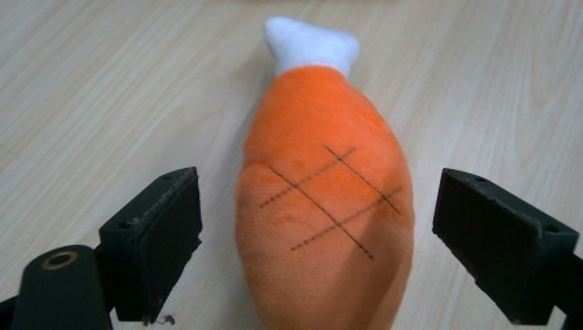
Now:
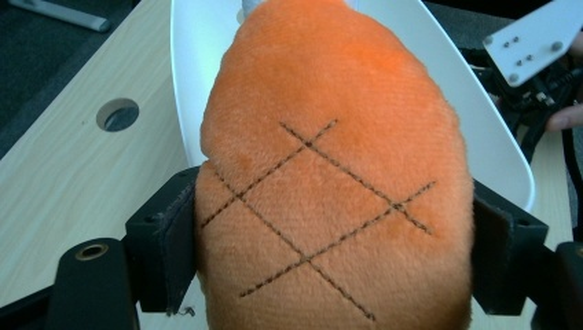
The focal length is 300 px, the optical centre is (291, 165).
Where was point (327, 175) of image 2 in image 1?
moved
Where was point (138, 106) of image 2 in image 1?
out of view
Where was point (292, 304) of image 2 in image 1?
moved
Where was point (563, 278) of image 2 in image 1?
on the gripper
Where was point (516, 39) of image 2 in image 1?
out of view
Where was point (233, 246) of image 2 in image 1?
moved
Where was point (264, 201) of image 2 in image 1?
moved
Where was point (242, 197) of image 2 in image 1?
moved
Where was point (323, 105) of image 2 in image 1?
moved
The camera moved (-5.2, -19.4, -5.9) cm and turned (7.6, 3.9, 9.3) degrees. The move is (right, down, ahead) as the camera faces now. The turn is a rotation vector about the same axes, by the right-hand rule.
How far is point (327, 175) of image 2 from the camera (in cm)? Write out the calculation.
In image 1: it moved, so can't triangulate
Estimated depth ≈ 6.5 cm
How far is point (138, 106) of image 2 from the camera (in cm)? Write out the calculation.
In image 1: out of view, so can't triangulate
Estimated depth ≈ 36.3 cm
